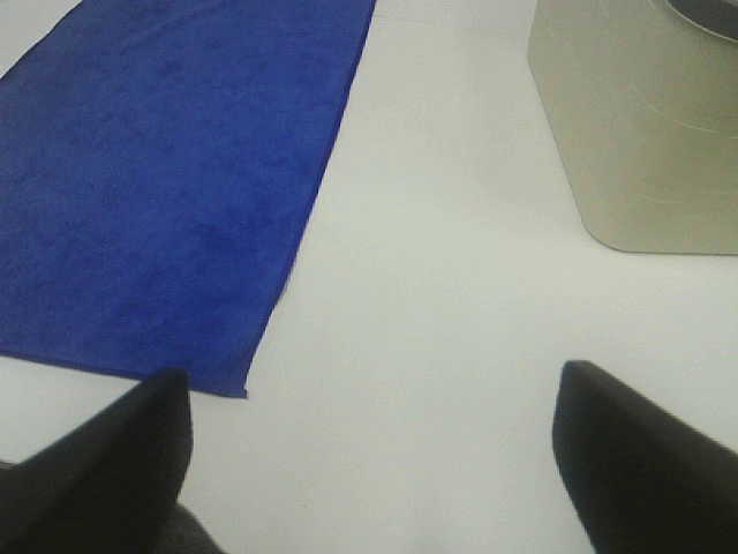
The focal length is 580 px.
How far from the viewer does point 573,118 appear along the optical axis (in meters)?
0.46

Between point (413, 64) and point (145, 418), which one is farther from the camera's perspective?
point (413, 64)

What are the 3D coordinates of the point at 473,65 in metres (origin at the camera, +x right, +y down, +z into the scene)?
(0.106, -0.196, 0.591)

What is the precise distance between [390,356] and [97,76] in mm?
381

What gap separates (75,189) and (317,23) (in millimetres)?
306

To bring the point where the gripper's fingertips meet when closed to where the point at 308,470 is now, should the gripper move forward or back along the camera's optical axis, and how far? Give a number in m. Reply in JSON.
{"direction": "forward", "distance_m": 0.222}

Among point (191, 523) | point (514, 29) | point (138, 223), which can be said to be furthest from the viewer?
point (514, 29)

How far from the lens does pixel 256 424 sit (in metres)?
0.36

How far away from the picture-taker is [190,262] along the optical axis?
1.391 ft

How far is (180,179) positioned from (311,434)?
238 mm

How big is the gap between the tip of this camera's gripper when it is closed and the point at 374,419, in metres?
0.25

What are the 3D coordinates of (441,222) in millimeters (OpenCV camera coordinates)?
(58, -28, 462)

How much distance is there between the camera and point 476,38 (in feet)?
2.04

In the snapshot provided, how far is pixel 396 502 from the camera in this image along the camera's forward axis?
332 mm

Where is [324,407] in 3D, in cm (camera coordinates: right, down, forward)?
(-2.8, 9.5, 36.5)

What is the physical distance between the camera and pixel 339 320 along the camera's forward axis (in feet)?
1.33

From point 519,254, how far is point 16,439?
1.165 feet

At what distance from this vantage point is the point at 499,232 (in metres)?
0.46

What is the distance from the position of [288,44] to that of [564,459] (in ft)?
1.80

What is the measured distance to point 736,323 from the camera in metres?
0.40

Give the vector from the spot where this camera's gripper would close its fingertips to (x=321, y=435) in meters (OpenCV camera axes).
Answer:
(-0.030, 0.078, 0.233)

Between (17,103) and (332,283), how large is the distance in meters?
0.33

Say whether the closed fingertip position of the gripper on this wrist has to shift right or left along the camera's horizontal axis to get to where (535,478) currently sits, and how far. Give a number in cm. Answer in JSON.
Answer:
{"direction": "right", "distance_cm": 9.8}

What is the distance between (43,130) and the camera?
491 mm

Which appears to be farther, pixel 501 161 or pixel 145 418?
pixel 501 161

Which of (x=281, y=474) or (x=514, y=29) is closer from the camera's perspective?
(x=281, y=474)

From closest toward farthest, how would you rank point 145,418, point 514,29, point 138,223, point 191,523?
1. point 145,418
2. point 191,523
3. point 138,223
4. point 514,29
